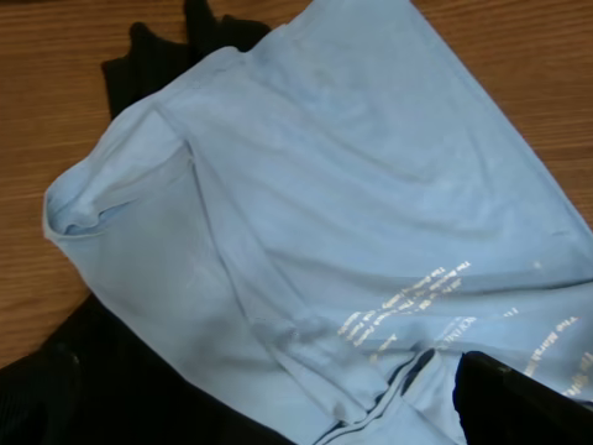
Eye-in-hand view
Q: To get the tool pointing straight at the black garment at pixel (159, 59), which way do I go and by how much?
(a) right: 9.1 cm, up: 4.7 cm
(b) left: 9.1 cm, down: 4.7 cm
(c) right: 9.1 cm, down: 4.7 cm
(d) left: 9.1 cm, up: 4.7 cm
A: d
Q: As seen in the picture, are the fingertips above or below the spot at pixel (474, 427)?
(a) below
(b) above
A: b
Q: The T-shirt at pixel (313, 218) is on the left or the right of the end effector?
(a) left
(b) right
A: b
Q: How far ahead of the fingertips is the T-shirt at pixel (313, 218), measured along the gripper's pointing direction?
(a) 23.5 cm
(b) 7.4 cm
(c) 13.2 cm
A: a
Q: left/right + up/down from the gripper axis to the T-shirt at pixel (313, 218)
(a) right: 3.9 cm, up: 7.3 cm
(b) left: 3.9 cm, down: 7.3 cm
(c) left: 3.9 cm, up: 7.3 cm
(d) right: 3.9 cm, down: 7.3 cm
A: d
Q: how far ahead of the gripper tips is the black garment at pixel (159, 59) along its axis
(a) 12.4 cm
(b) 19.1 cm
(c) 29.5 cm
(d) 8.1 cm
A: c
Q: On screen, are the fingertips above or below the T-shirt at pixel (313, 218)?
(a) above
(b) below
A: b
